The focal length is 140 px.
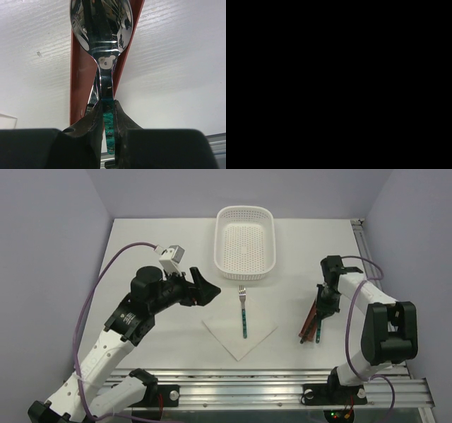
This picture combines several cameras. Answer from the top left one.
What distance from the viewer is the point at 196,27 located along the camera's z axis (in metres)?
0.124

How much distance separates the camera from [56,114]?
0.198 meters

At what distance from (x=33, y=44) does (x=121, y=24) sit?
8.3cm

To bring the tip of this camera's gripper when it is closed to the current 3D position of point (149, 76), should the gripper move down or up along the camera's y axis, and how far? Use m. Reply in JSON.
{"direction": "up", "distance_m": 0.029}

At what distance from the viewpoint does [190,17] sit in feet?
0.387

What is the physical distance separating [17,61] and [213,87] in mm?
229

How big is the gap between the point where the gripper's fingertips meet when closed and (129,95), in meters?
0.040

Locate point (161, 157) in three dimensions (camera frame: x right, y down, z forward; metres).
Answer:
(0.010, 0.015, 0.029)

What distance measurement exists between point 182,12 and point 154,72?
62 millimetres

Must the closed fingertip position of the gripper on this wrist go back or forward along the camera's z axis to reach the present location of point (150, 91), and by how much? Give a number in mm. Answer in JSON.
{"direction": "forward", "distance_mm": 27}

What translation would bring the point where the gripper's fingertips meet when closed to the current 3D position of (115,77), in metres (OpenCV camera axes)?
(0.007, -0.028, 0.007)

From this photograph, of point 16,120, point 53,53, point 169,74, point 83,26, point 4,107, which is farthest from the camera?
point 16,120

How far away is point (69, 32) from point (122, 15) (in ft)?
0.167

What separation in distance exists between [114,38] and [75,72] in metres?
0.064

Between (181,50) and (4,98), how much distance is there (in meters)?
0.211

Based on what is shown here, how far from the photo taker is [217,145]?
0.294 metres

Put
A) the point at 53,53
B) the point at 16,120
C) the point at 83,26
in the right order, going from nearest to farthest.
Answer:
the point at 83,26, the point at 53,53, the point at 16,120

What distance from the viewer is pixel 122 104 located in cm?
19.0

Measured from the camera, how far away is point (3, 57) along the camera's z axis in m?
0.133

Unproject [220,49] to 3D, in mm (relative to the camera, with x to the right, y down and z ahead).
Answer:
(108, -37, 140)

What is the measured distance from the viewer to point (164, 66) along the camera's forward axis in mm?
151

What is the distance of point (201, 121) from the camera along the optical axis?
23.0 cm

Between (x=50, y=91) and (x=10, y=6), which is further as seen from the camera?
(x=50, y=91)

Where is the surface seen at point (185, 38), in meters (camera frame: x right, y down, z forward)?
(0.068, -0.045, 0.130)

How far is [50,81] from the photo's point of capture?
0.158 metres

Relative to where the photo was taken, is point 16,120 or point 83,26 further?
point 16,120
